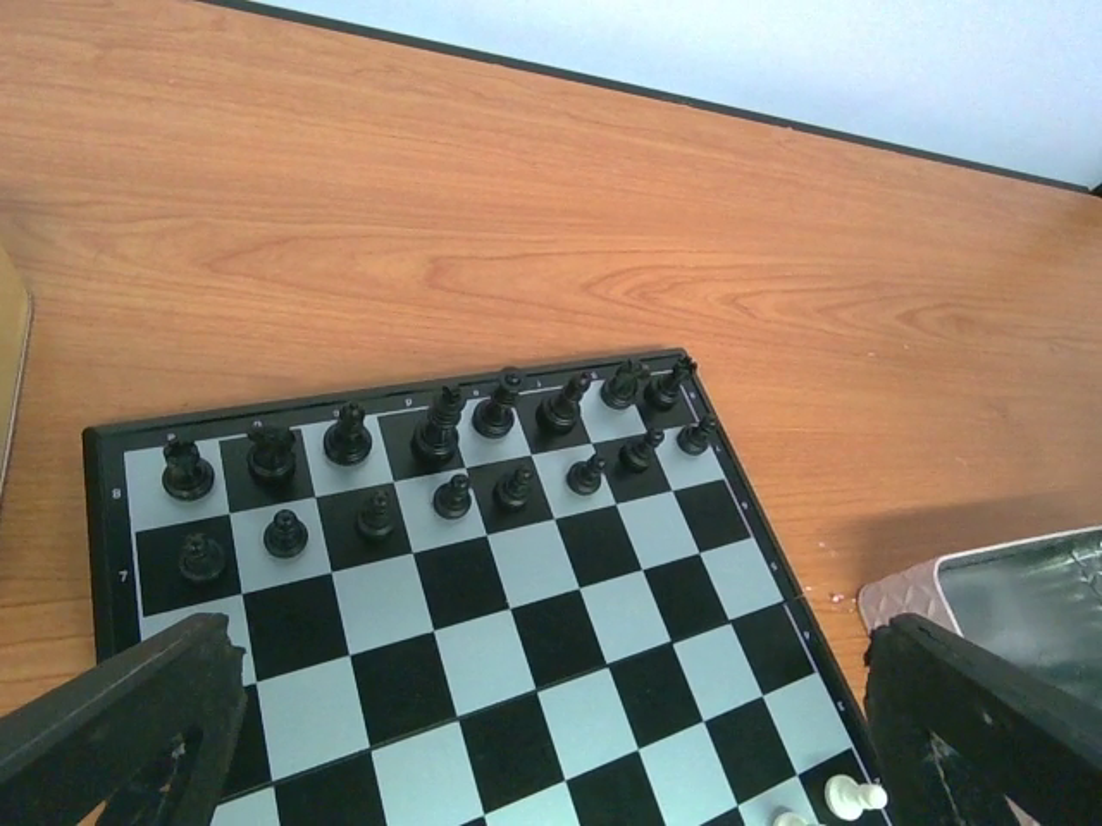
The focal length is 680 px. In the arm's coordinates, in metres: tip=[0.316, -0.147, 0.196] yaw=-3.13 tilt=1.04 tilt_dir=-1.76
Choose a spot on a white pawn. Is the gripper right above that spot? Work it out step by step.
White pawn: at (851, 799)
Going straight down, the gripper lands at: (399, 767)
Offset right in the picture ≈ 0.177 m
Offset up in the picture ≈ -0.007 m
Picture right, in the arm's axes = (cos(yaw), sin(yaw)) = (cos(-3.13), sin(-3.13)) = (-1.000, -0.012)
Picture up, in the arm's axes = (-sin(yaw), cos(yaw)) = (0.012, -1.000)
Move = offset right · picture right + offset up · picture up = 0.177 · (-1.000, -0.012) + (-0.007) · (0.012, -1.000) = (-0.177, 0.005) m
Target = tip + move = (0.316, -0.147) + (-0.177, 0.005) = (0.139, -0.142) m
Distance to move = √((-0.177)² + 0.005²) = 0.177 m
Lined up (within 0.02 m)? 0.177 ≥ 0.02, so no
